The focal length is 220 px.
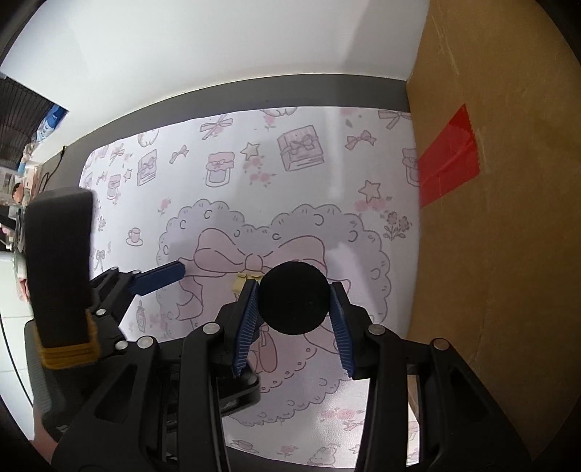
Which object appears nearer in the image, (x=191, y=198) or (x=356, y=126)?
(x=356, y=126)

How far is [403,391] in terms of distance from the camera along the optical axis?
0.146 ft

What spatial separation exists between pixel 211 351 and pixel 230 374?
0.036ft

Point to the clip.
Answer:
(240, 281)

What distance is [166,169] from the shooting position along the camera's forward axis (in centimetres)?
21.9

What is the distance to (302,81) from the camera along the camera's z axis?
0.176 meters

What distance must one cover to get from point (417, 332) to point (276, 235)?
0.128 meters

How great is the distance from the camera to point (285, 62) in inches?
7.08

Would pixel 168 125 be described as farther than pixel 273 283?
Yes

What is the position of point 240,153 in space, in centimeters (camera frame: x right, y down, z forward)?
(-4.1, -7.2, 18.8)

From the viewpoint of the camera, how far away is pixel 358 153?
155mm

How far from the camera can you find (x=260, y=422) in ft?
0.518

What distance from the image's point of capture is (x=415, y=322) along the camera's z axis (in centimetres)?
13.0

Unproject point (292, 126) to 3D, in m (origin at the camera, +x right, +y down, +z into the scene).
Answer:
(0.006, -0.092, 0.174)

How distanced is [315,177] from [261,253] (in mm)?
71

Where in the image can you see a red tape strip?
[450,160]

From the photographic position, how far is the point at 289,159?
0.172m

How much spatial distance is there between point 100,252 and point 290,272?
1.016 feet

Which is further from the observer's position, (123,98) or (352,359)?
(123,98)

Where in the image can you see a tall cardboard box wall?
(490, 236)
